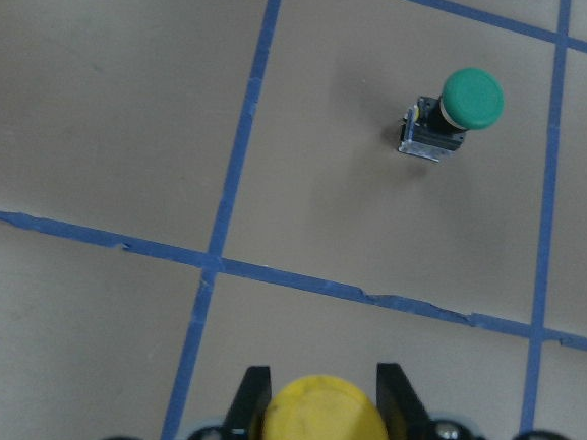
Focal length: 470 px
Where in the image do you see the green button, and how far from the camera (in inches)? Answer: 465,104, 11 inches
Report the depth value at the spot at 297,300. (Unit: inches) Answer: Close to 13 inches.
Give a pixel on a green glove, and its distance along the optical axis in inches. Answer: I'd need a view that shows the green glove, and this one doesn't.
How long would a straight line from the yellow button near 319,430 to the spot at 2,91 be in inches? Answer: Estimated: 12 inches.
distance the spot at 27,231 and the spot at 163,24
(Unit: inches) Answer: Around 7 inches.
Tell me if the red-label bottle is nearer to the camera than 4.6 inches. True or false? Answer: I don't see any red-label bottle in this image.
